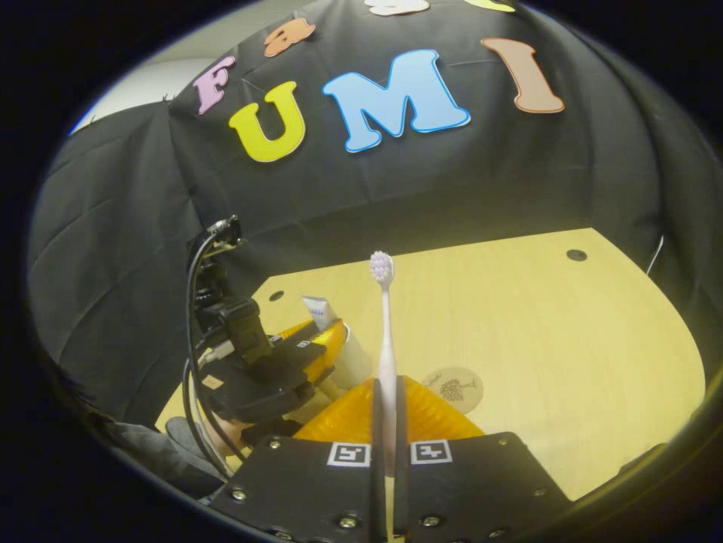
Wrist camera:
Of the round coaster at (x=454, y=386) and the spot at (x=487, y=133), the camera is farther from the spot at (x=487, y=133).
The range from the camera to the cup at (x=355, y=363) is 294mm.
Of the wooden desktop at (x=552, y=339) and the spot at (x=193, y=205), the lower depth value goes to the wooden desktop at (x=552, y=339).
In terms of distance to the camera, between the spot at (x=233, y=264) and the spot at (x=526, y=387) the larger belongs to the spot at (x=233, y=264).
The distance from the camera to the spot at (x=565, y=400) is 163mm.
The camera depth at the spot at (x=540, y=161) is 416mm.
The distance from the camera to the spot at (x=442, y=107) is 434mm.
